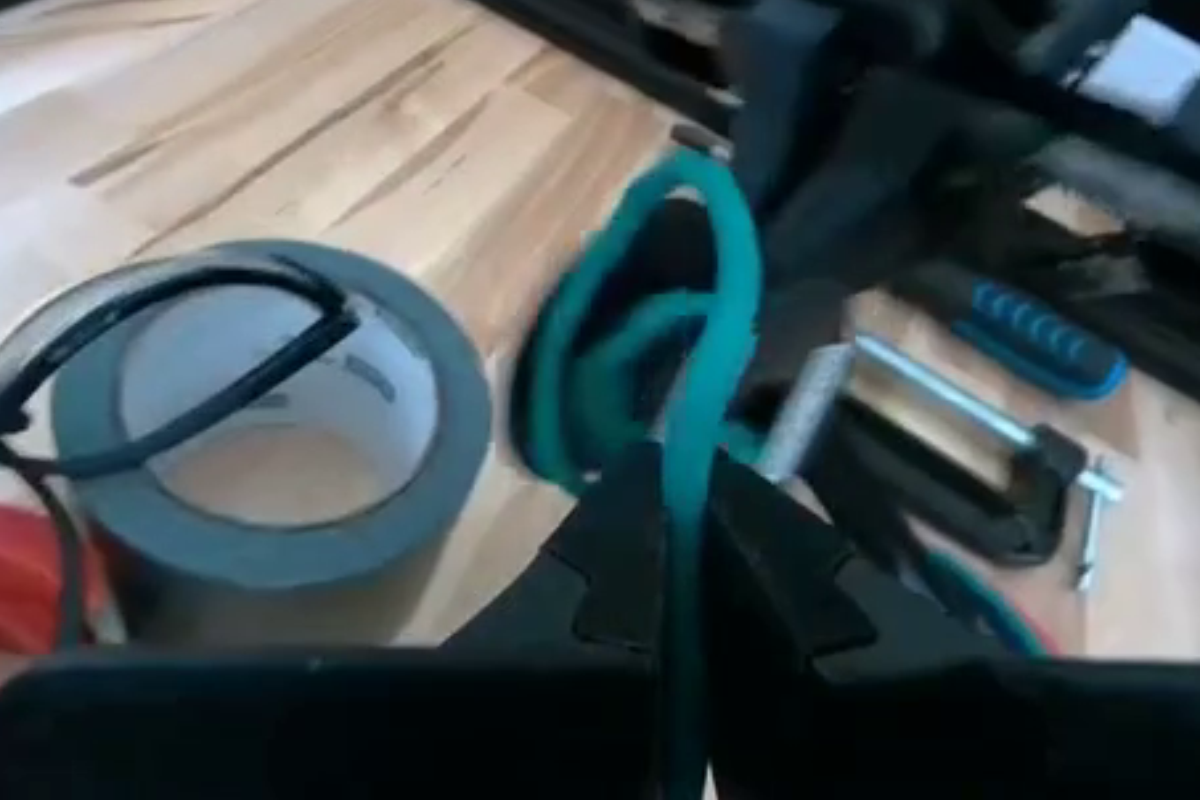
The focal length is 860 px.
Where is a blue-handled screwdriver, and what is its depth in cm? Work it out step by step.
Location: (1021, 335)
Endpoints: (993, 355), (1027, 298)
Size in the image = sqrt((1027 - 993)^2 + (355 - 298)^2) = 66 px
True size ≈ 3.2 cm
Distance = focal length * true size / size in the image = 860 * 3.2 / 66 = 41.7 cm
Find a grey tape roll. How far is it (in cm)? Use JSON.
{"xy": [226, 581], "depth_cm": 18.4}
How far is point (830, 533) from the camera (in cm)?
7.7
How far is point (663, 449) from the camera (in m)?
0.096
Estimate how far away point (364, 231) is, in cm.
36.6
